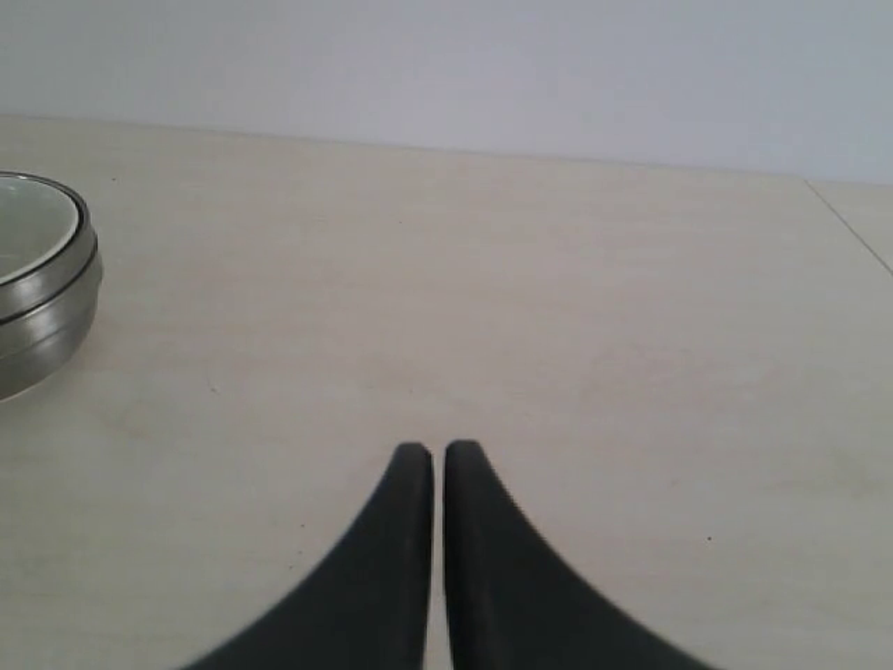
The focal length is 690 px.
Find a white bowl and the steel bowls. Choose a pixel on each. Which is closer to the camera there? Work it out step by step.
White bowl: pixel (25, 228), depth ≈ 37.5 cm
Steel bowls: pixel (42, 311), depth ≈ 32.9 cm
Depths: 32.9 < 37.5
Closer to the camera: steel bowls
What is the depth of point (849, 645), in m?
0.281
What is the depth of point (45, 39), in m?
0.611
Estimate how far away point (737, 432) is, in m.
0.380
